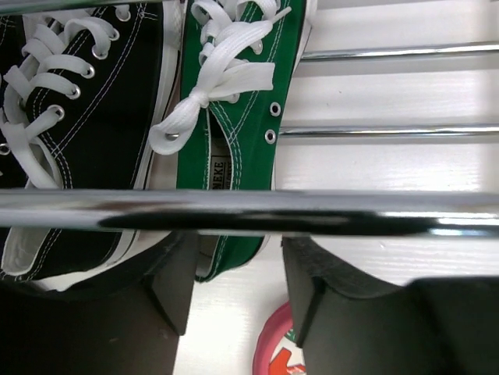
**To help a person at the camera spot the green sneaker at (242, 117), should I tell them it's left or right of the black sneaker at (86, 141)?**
right

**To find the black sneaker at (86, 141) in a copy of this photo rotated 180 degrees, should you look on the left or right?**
right

